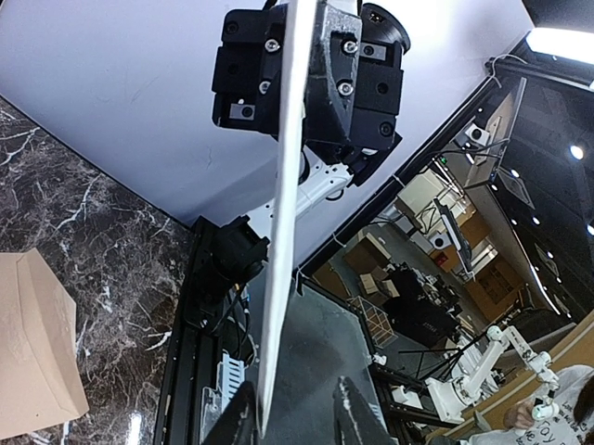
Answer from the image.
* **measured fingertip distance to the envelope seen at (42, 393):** 30.4 cm
